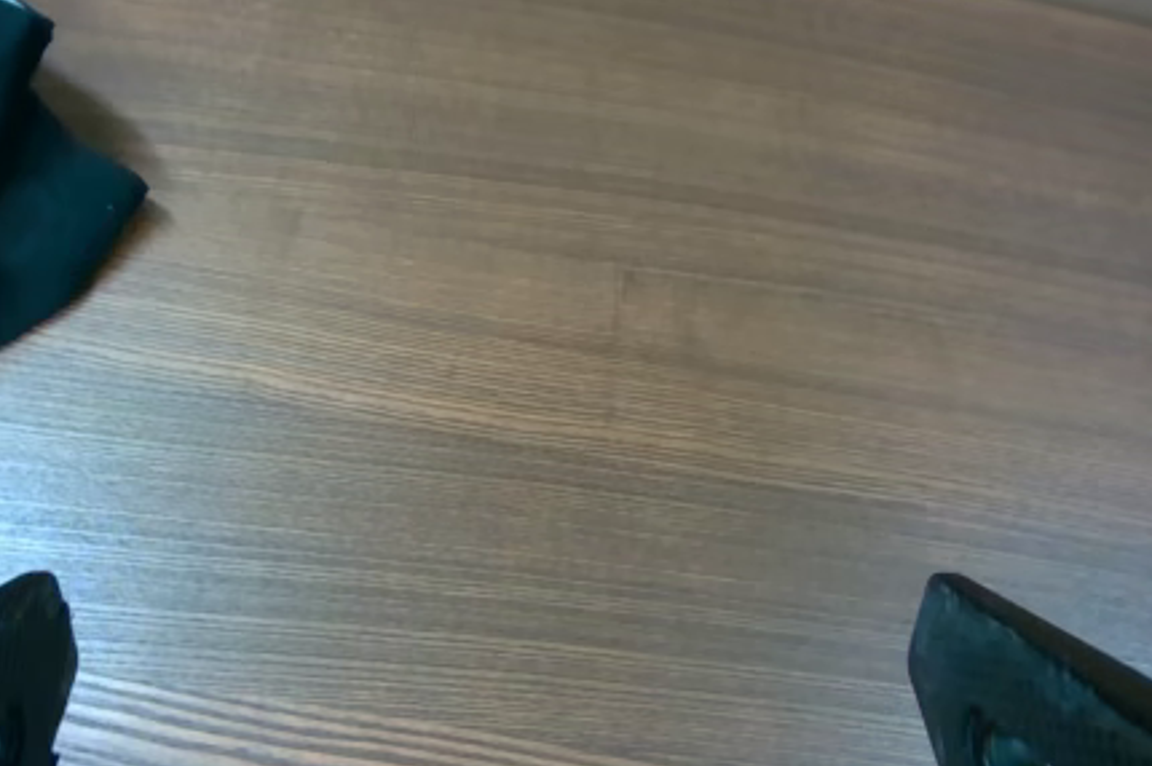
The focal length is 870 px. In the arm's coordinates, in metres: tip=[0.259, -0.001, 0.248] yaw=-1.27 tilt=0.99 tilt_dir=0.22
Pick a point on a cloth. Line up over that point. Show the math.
Cloth: at (25, 202)
Where the gripper would land: (407, 755)
Error right in the image: about -0.182 m
Error up in the image: about 0.213 m
Image right, in the arm's axes = (cos(yaw), sin(yaw)) = (cos(-1.27), sin(-1.27)) = (0.296, -0.955)
Image up, in the arm's axes = (-sin(yaw), cos(yaw)) = (0.955, 0.296)
Move = error right * image right + error up * image up = -0.182 * (0.296, -0.955) + 0.213 * (0.955, 0.296) = (0.150, 0.237) m
New position = tip + move = (0.259, -0.001) + (0.150, 0.237) = (0.409, 0.236) m
Length of the move = sqrt(0.150^2 + 0.237^2) = 0.280 m
Lined up before moving (within 0.02 m)? 0.280 >= 0.02, so no
